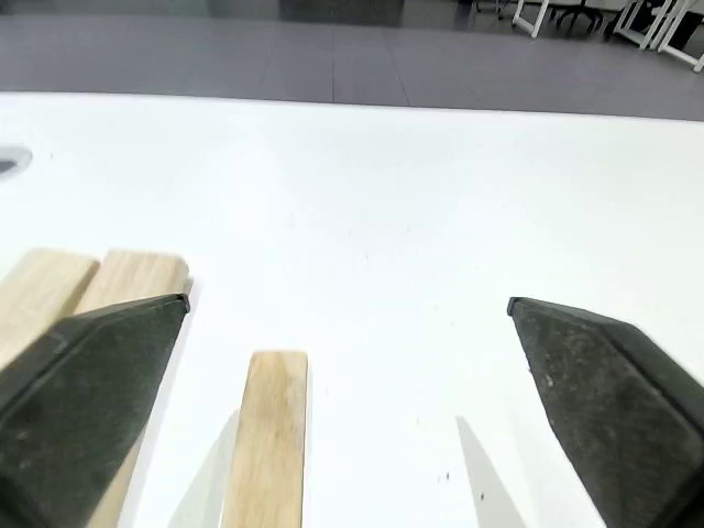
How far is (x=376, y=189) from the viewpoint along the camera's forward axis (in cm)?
23.5

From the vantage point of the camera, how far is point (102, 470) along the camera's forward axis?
67 millimetres

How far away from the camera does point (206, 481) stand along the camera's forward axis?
0.12m

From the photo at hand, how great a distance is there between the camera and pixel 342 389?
0.468ft

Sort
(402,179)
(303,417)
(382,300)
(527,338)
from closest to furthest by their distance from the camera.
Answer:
1. (527,338)
2. (303,417)
3. (382,300)
4. (402,179)

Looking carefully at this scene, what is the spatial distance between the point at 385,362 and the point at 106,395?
107 millimetres

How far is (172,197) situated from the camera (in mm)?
219

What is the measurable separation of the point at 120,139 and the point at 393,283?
0.24m

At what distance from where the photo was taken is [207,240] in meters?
0.20

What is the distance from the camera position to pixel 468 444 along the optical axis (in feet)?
0.43

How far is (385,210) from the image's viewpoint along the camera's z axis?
8.69 inches

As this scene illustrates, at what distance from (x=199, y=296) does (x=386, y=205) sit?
0.13 m

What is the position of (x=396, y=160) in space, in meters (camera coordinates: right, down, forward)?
(0.036, -0.096, 0.259)

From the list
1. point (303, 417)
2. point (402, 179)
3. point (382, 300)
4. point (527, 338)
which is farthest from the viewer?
point (402, 179)

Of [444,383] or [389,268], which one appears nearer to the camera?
[444,383]

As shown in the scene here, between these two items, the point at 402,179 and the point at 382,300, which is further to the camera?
the point at 402,179

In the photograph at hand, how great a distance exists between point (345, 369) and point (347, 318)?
0.03 meters

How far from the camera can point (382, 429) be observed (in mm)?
133

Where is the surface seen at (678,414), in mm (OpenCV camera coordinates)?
(50, 20, 51)

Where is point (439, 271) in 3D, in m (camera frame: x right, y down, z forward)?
(0.051, -0.007, 0.190)

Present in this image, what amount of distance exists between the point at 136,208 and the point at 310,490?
19.4 centimetres

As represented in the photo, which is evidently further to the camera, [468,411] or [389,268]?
[389,268]

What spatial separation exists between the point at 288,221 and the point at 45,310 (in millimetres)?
124
